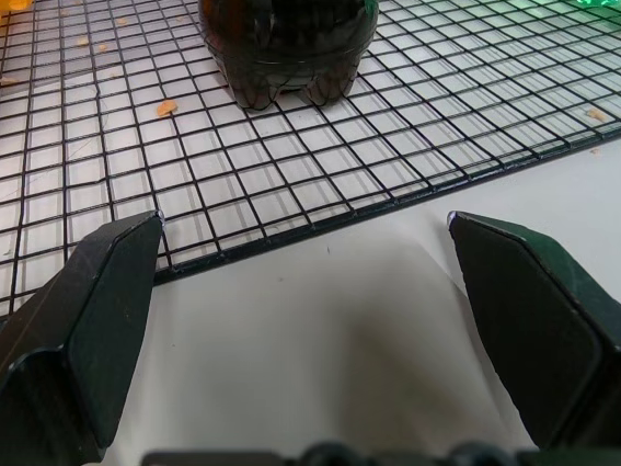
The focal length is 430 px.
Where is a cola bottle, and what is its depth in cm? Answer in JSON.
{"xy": [289, 6], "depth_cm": 13.1}
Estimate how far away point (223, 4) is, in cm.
13.7
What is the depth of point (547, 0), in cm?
22.1
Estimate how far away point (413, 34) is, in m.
0.198
